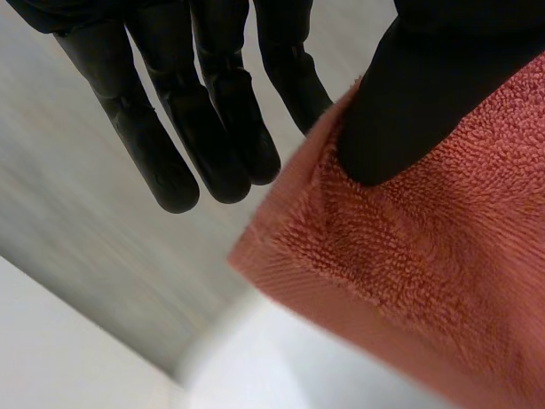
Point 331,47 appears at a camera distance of 57.2 centimetres.
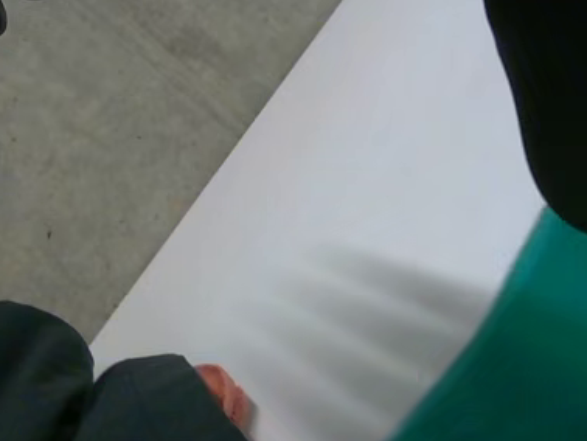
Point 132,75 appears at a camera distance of 59.2 centimetres.
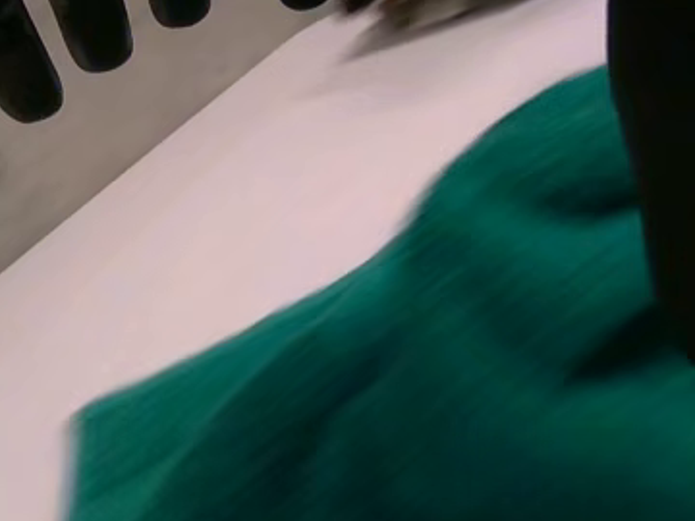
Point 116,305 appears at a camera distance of 42.8 centimetres.
